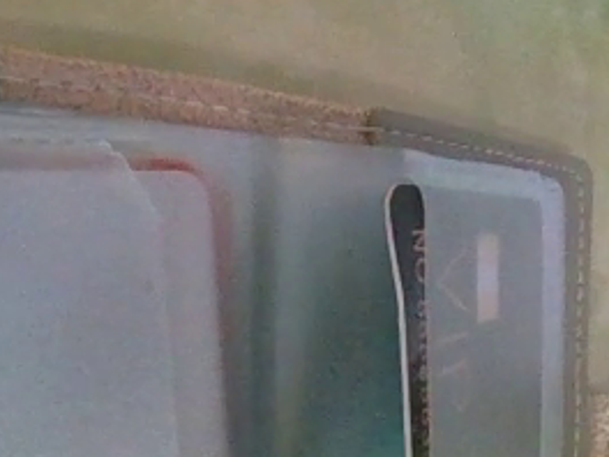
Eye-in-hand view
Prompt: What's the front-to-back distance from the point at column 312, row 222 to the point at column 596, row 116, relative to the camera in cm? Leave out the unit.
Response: 4.6

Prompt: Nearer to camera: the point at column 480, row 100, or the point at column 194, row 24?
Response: point at column 194, row 24

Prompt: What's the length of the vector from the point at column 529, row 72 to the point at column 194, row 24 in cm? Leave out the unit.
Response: 6.4

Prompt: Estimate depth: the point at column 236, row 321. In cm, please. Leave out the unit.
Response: 10.0

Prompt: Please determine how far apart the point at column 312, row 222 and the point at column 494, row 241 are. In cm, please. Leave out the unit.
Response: 3.7

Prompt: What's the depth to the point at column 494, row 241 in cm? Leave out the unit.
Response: 13.9

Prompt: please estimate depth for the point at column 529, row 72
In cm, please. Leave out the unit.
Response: 14.9

